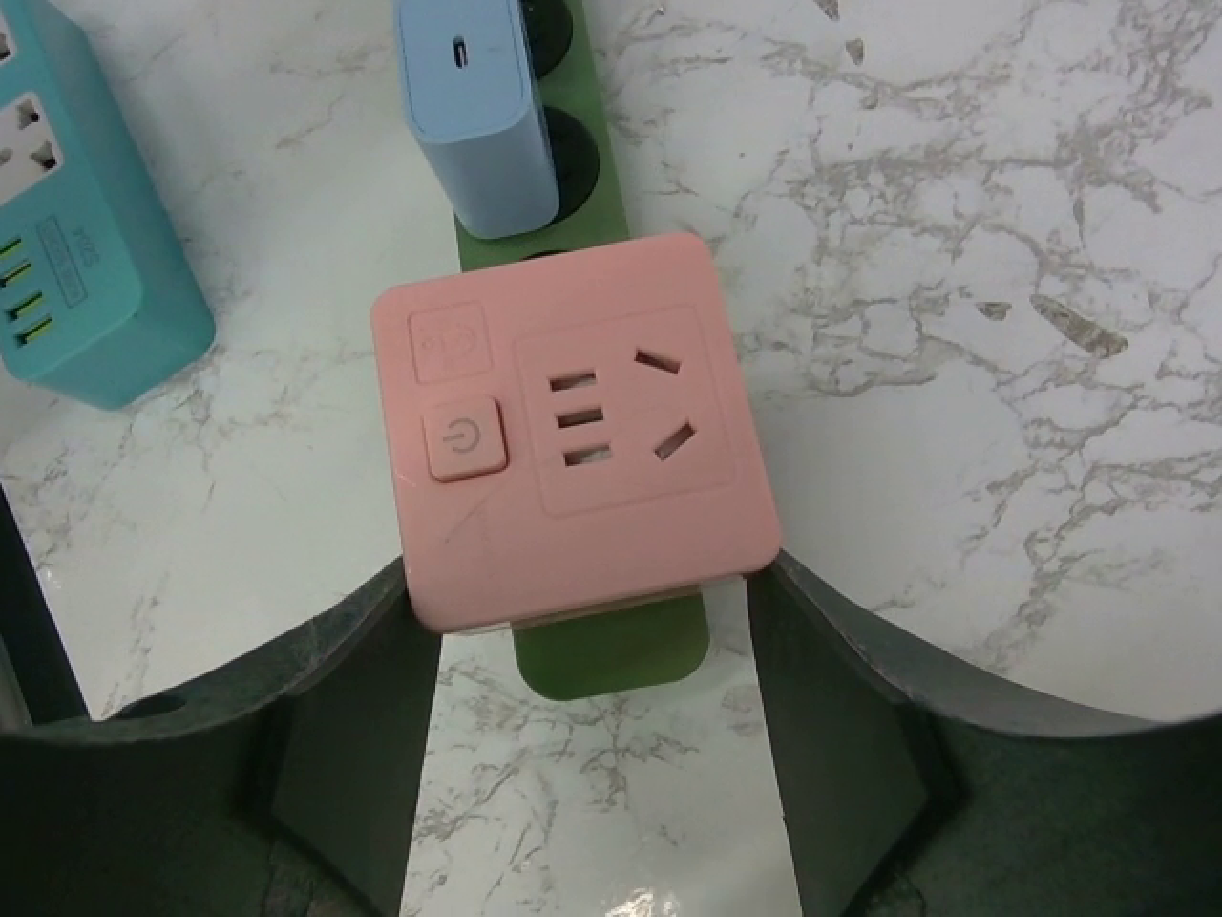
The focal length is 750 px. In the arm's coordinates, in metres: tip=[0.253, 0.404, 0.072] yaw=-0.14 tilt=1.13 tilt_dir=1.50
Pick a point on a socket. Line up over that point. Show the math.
Socket: at (579, 463)
Where the gripper would land: (597, 564)
Offset right in the image: about 0.001 m
Offset up in the image: about 0.012 m
Image right, in the arm's axes = (cos(yaw), sin(yaw)) = (cos(-0.14), sin(-0.14)) = (0.990, -0.140)
Image up, in the arm's axes = (-sin(yaw), cos(yaw)) = (0.140, 0.990)
Move = offset right * image right + offset up * image up = 0.001 * (0.990, -0.140) + 0.012 * (0.140, 0.990) = (0.003, 0.012) m
New position = tip + move = (0.253, 0.404) + (0.003, 0.012) = (0.256, 0.416) m
Length of the move = sqrt(0.003^2 + 0.012^2) = 0.012 m
Lined up to begin with (within 0.02 m)? 0.012 < 0.02, so yes
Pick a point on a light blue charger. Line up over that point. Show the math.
Light blue charger: at (472, 106)
Where the gripper would land: (597, 564)
Offset right in the image: about -0.023 m
Offset up in the image: about 0.094 m
Image right, in the arm's axes = (cos(yaw), sin(yaw)) = (cos(-0.14), sin(-0.14)) = (0.990, -0.140)
Image up, in the arm's axes = (-sin(yaw), cos(yaw)) = (0.140, 0.990)
Move = offset right * image right + offset up * image up = -0.023 * (0.990, -0.140) + 0.094 * (0.140, 0.990) = (-0.010, 0.096) m
New position = tip + move = (0.253, 0.404) + (-0.010, 0.096) = (0.243, 0.500) m
Length of the move = sqrt((-0.010)^2 + 0.096^2) = 0.097 m
Lined up to begin with (within 0.02 m)? 0.097 >= 0.02, so no
